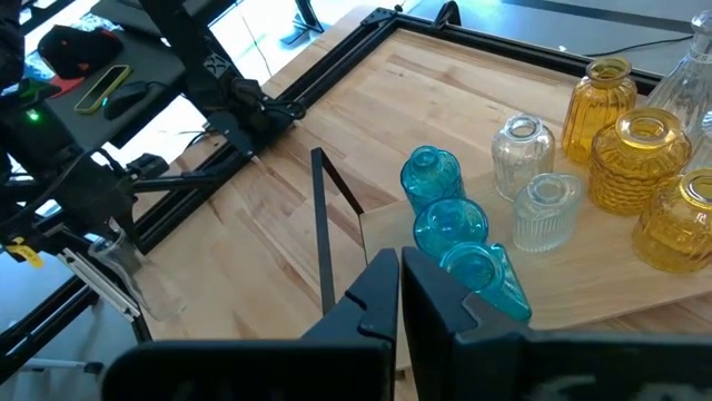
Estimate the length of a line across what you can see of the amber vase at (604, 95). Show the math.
Actual size ~ 11.3 cm
Opposite edges: (567, 157), (626, 61)
Size in the image = sqrt((626 - 567)**2 + (157 - 61)**2) = 113 px
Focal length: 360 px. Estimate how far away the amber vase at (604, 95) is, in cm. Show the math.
Distance from the camera = focal length * actual size / size in the image = 360 * 11.3 / 113 = 36.0 cm
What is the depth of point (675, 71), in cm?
33.0
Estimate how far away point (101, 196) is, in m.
0.40
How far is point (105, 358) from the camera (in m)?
1.68
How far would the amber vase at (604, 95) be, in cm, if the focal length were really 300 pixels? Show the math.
Distance from the camera = focal length * actual size / size in the image = 300 * 11.3 / 113 = 30.0 cm
